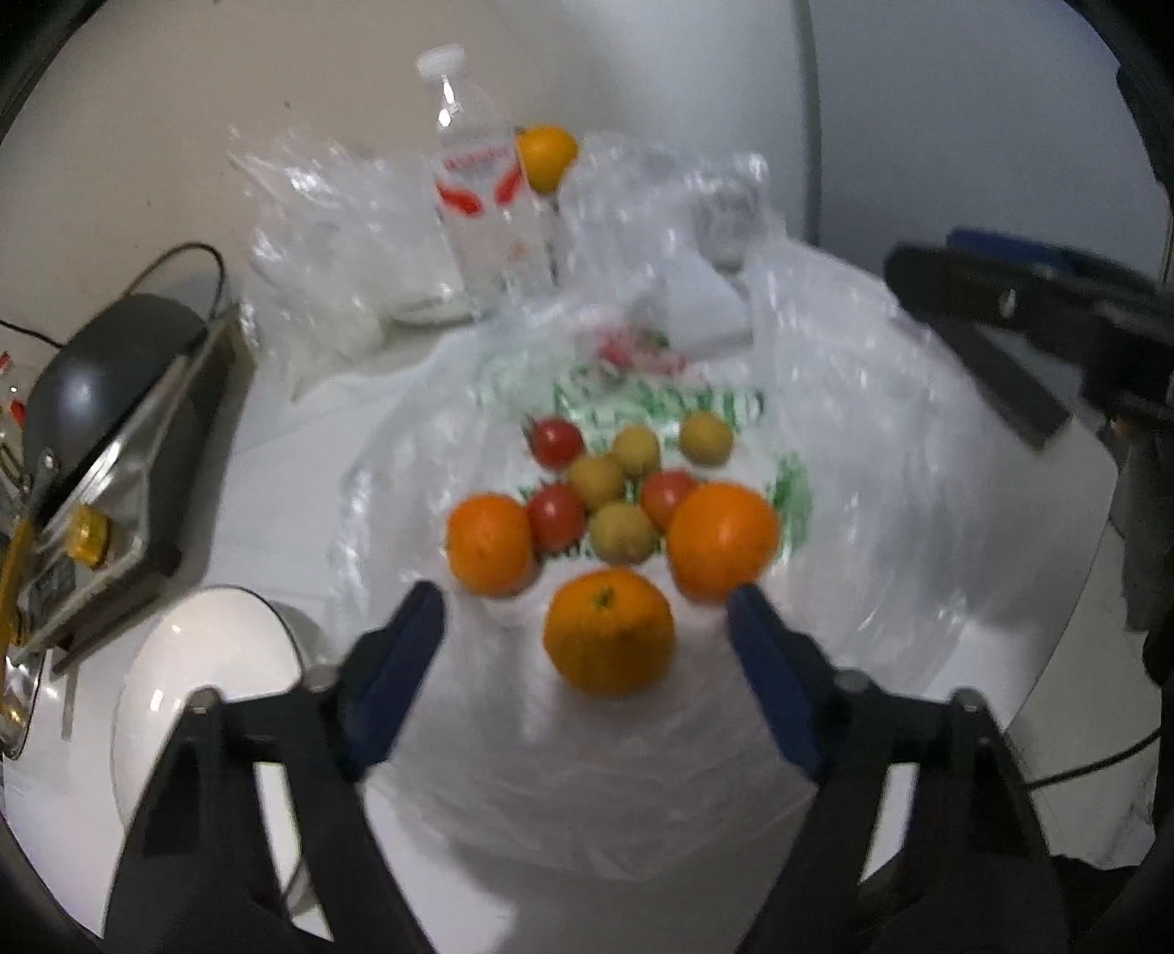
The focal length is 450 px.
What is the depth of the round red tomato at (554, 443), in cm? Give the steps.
Actual span ≈ 2.6 cm
Edge pixels: (531, 450), (582, 435)
Span in the image = sqrt((582 - 531)^2 + (450 - 435)^2) = 53 px
Depth = focal length * actual span / span in the image = 450 * 2.6 / 53 = 22.1 cm
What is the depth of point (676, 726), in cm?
13.8
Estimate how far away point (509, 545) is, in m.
0.168
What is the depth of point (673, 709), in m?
0.143
